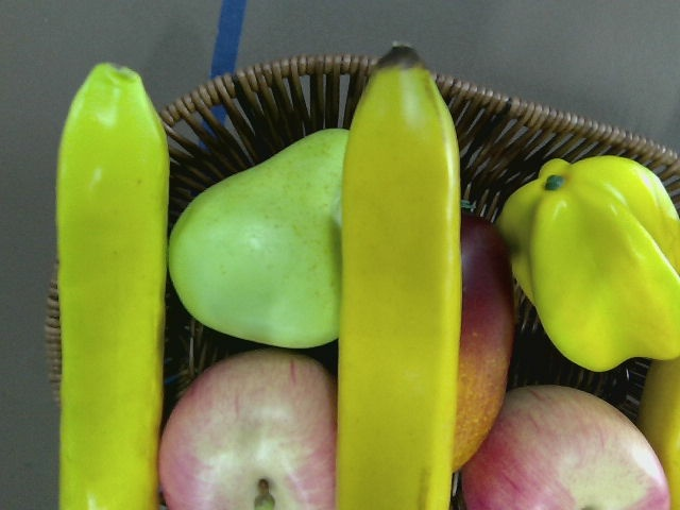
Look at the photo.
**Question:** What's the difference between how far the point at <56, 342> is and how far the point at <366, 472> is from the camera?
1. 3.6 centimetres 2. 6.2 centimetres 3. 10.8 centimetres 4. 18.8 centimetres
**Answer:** 1. 3.6 centimetres

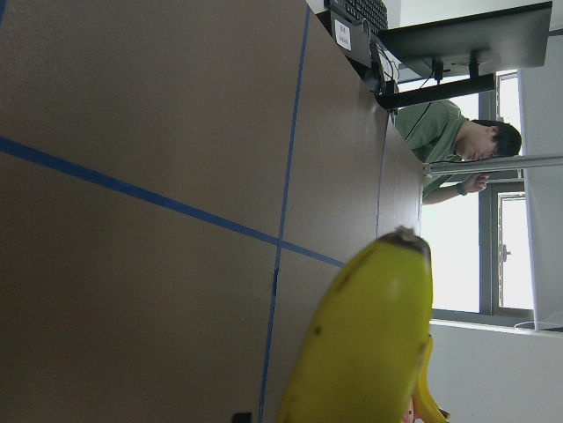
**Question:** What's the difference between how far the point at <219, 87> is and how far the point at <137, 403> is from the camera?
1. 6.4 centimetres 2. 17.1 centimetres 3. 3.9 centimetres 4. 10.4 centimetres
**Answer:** 4. 10.4 centimetres

